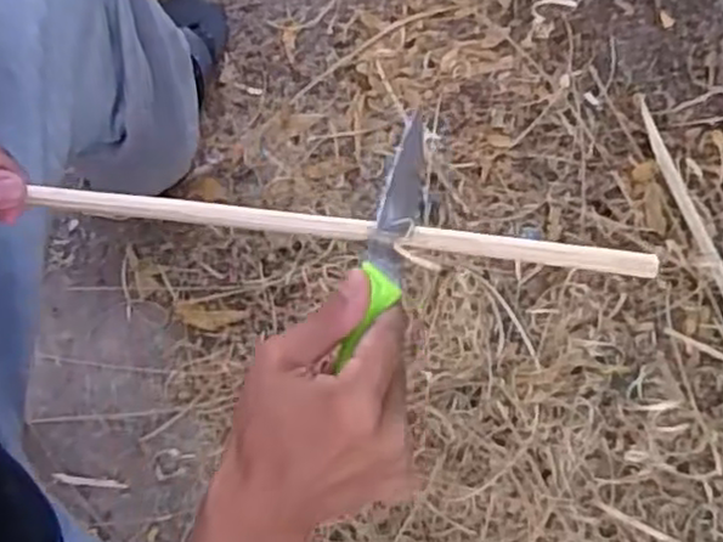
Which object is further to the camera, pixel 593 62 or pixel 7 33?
pixel 593 62

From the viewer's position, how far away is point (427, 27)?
3.286 ft

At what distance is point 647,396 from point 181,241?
0.551 m

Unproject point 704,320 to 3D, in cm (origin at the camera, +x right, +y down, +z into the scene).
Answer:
(39.4, 5.7, 94.3)

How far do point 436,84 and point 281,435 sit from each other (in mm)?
692

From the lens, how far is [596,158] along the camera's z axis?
0.970 meters

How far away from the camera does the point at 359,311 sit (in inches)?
15.49

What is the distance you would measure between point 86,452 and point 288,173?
15.29 inches

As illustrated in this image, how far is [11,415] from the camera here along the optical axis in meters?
0.547

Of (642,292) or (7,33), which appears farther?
(642,292)

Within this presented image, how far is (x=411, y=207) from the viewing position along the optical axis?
3.122ft

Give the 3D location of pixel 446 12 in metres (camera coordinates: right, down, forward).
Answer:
(0.105, -0.321, 1.005)

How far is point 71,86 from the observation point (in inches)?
19.97

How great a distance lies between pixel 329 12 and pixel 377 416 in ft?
2.464

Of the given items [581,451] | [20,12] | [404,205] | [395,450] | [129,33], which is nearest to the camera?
[395,450]

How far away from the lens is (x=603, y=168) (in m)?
0.966

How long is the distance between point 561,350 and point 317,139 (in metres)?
0.378

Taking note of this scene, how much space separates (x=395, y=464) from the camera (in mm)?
392

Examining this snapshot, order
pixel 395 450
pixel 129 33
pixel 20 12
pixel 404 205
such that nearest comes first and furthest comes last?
pixel 395 450 → pixel 20 12 → pixel 129 33 → pixel 404 205

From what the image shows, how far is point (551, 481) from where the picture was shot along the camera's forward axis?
85.5cm

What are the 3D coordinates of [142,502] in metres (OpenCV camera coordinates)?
(-0.229, 0.243, 0.835)

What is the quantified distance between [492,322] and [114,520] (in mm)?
460

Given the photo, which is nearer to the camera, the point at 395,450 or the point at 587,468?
the point at 395,450
